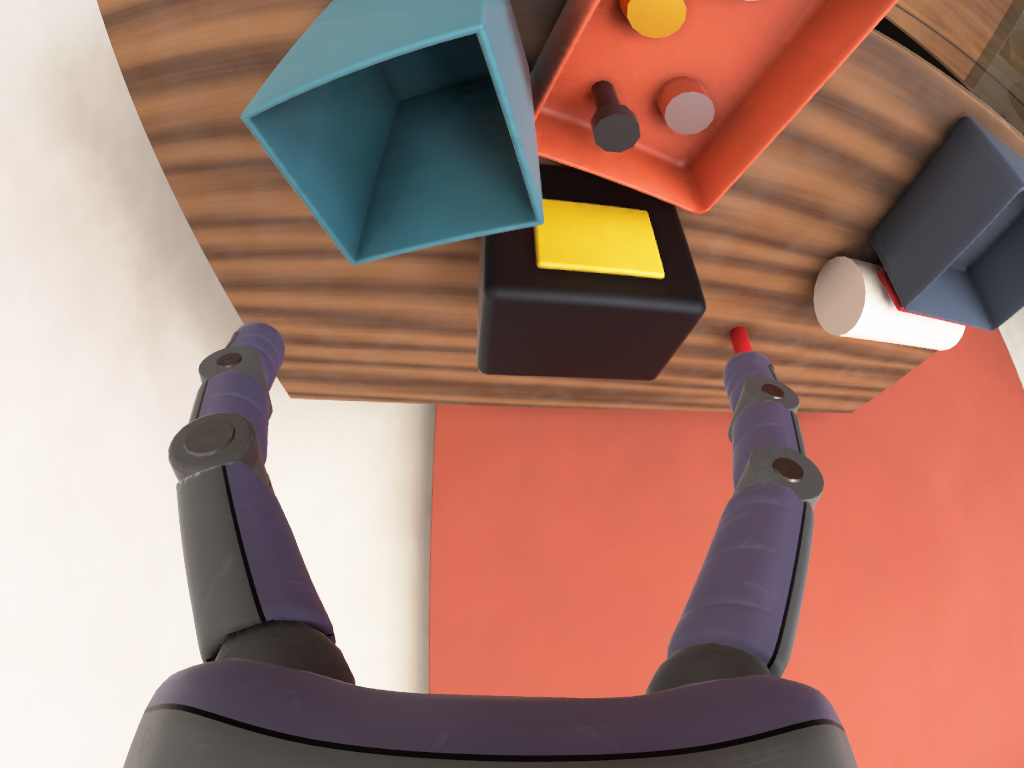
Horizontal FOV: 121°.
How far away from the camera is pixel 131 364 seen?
45.7 centimetres

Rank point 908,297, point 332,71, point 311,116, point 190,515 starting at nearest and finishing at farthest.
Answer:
1. point 190,515
2. point 332,71
3. point 311,116
4. point 908,297

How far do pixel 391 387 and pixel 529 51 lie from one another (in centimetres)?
48.2

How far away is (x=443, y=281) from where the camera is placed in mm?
451

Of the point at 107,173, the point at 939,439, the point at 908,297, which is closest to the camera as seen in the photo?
the point at 908,297

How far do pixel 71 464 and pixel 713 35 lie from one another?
2.160 ft

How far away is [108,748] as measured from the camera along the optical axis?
294mm

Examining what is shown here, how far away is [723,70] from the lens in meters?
0.247

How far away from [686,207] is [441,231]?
0.608ft

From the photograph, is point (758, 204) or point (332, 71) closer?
point (332, 71)

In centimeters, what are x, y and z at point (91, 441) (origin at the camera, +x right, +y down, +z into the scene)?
(-45.4, 6.2, 38.0)

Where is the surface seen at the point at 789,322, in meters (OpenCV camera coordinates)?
(0.334, -0.074, 0.512)

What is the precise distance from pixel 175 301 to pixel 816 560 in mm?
1102

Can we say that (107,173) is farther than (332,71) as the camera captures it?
Yes

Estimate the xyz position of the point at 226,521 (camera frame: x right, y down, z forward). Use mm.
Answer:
(-45, 21, 64)

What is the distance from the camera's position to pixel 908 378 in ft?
3.028

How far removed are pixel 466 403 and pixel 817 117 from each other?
1.846 feet

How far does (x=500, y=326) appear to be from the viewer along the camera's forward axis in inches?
11.48

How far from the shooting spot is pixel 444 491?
69.9 centimetres

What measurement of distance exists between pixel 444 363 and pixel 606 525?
0.347m

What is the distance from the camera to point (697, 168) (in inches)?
12.16

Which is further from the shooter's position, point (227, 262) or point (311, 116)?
point (227, 262)

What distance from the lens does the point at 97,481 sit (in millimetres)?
386
